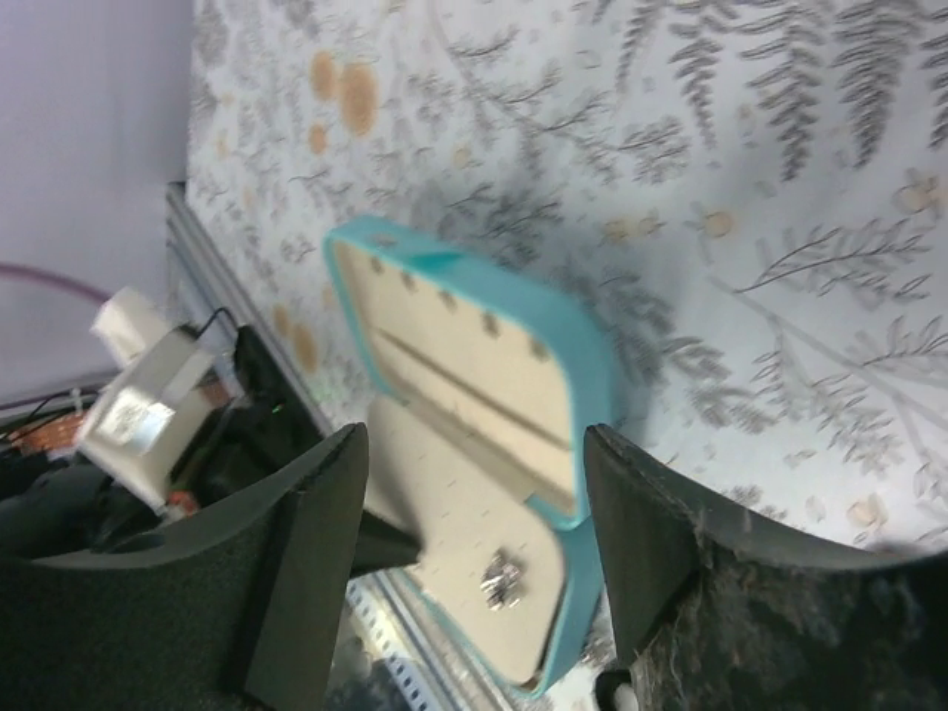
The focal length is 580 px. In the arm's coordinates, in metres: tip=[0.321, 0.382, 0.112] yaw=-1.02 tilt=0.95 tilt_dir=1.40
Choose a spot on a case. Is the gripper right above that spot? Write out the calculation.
Case: at (492, 369)
Spot straight below the gripper: (595, 387)
Gap right in the image ≈ -0.072 m
Gap up in the image ≈ -0.017 m (measured in the arm's xy plane; from this camera angle, the point appears above the landing spot)
Image right, in the arm's axes = (cos(yaw), sin(yaw)) = (cos(-1.02), sin(-1.02)) = (0.523, -0.852)
Image up, in the arm's axes = (-sin(yaw), cos(yaw)) = (0.852, 0.523)
Move = gap right × image right + gap up × image up = -0.072 × (0.523, -0.852) + (-0.017) × (0.852, 0.523) = (-0.052, 0.052) m
Target = tip + move = (0.321, 0.382) + (-0.052, 0.052) = (0.269, 0.434) m
Length of the move = √((-0.052)² + 0.052²) = 0.074 m
Lined up (within 0.02 m)? 0.074 ≥ 0.02, so no
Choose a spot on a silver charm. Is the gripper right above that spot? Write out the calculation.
Silver charm: at (501, 576)
Spot straight below the gripper: (595, 387)
Gap right in the image ≈ -0.060 m
Gap up in the image ≈ -0.115 m
Image right, in the arm's axes = (cos(yaw), sin(yaw)) = (cos(-1.02), sin(-1.02)) = (0.523, -0.852)
Image up, in the arm's axes = (-sin(yaw), cos(yaw)) = (0.852, 0.523)
Move = gap right × image right + gap up × image up = -0.060 × (0.523, -0.852) + (-0.115) × (0.852, 0.523) = (-0.129, -0.009) m
Target = tip + move = (0.321, 0.382) + (-0.129, -0.009) = (0.192, 0.373) m
Length of the move = √((-0.129)² + (-0.009)²) = 0.129 m
Lined up (within 0.02 m)? 0.129 ≥ 0.02, so no
